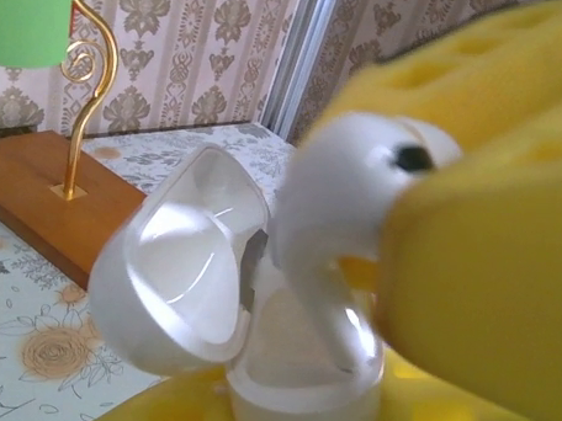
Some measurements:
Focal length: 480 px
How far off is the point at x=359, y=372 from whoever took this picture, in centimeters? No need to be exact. 6cm or so.
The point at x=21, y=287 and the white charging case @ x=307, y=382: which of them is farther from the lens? The farther one is the point at x=21, y=287.
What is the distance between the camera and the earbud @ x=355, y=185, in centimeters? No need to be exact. About 4cm.
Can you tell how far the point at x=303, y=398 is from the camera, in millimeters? 58mm from the camera.
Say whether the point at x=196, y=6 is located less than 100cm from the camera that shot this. yes
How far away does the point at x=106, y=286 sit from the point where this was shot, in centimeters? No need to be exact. It's roughly 6cm from the lens.
